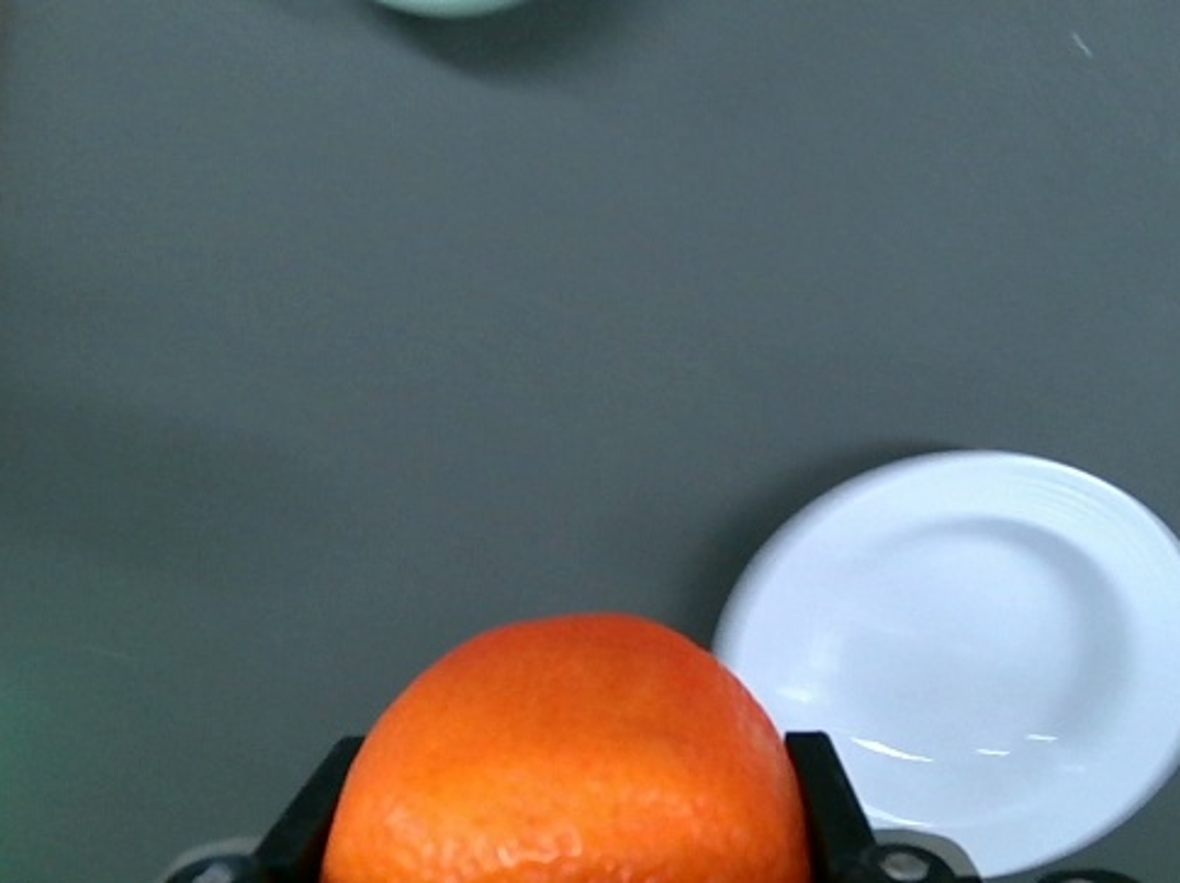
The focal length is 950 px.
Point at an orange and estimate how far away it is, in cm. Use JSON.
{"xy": [568, 825], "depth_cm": 11.2}
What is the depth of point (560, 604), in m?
0.451
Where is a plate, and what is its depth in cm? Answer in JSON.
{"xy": [989, 623], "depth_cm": 44.4}
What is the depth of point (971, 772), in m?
0.466
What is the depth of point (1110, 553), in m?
0.413
